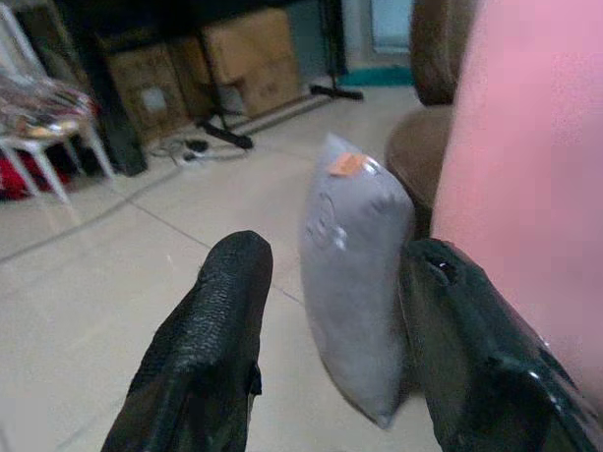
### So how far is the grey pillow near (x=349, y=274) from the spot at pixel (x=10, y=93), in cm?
137.2 cm

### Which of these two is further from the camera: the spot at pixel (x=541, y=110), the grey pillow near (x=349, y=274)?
The grey pillow near (x=349, y=274)

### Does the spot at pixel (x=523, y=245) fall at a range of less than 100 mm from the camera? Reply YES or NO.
NO

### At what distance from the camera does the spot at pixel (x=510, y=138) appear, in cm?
31.4 cm

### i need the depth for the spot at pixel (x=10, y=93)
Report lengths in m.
1.309 m

